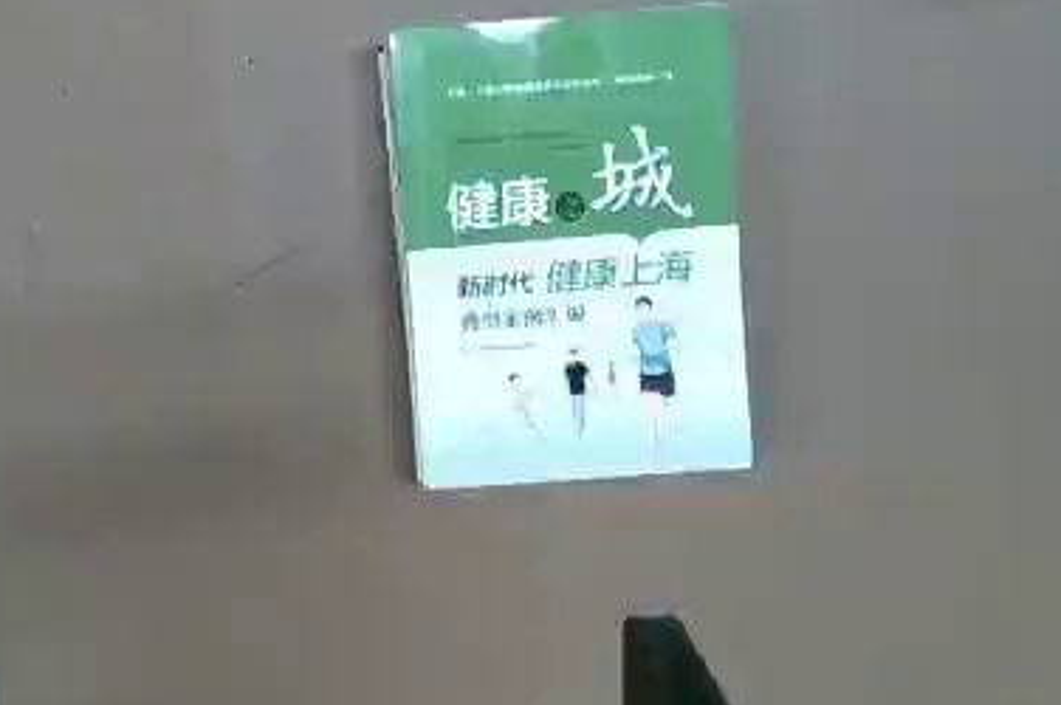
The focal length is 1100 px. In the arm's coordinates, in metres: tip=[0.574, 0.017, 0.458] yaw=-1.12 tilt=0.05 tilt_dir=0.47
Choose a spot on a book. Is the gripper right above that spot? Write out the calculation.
Book: at (565, 145)
Going straight down, the gripper lands at: (359, 287)
Offset right in the image ~ 0.107 m
Offset up in the image ~ 0.076 m
Image right, in the arm's axes = (cos(yaw), sin(yaw)) = (cos(-1.12), sin(-1.12)) = (0.436, -0.900)
Image up, in the arm's axes = (-sin(yaw), cos(yaw)) = (0.900, 0.436)
Move = offset right * image right + offset up * image up = 0.107 * (0.436, -0.900) + 0.076 * (0.900, 0.436) = (0.115, -0.063) m
Goal = tip + move = (0.574, 0.017) + (0.115, -0.063) = (0.689, -0.046) m
Distance to move = sqrt(0.115**2 + (-0.063)**2) = 0.131 m
Lined up (within 0.02 m)? 0.131 >= 0.02, so no
